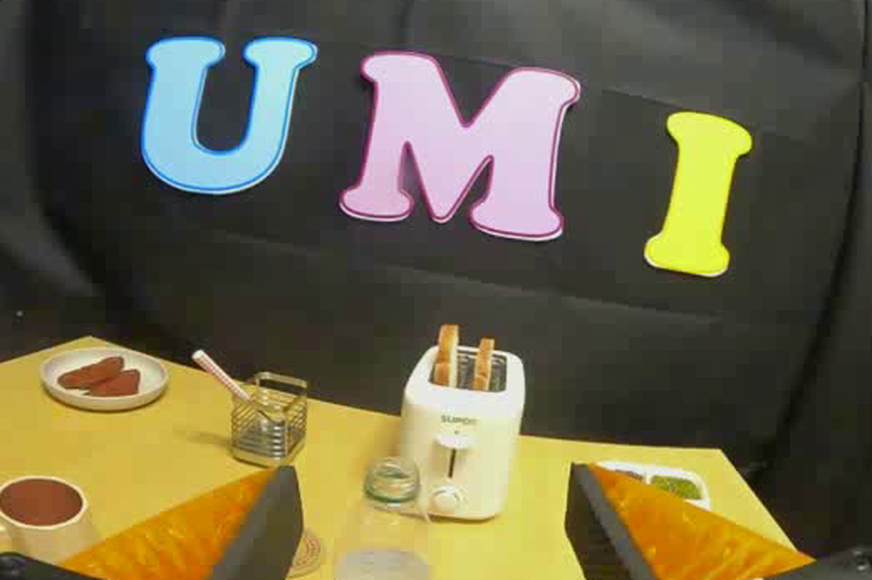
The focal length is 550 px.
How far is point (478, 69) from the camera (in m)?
0.839
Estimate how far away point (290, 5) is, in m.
0.855
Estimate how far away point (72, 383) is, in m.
0.664
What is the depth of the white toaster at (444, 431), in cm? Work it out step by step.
Actual size ≈ 11.5 cm
Opposite edges: (401, 427), (518, 439)
Size in pixels = √((518 − 401)² + (439 − 427)²) = 118 px
Distance from the camera = focal length × actual size / size in pixels = 550 × 11.5 / 118 = 53.6 cm
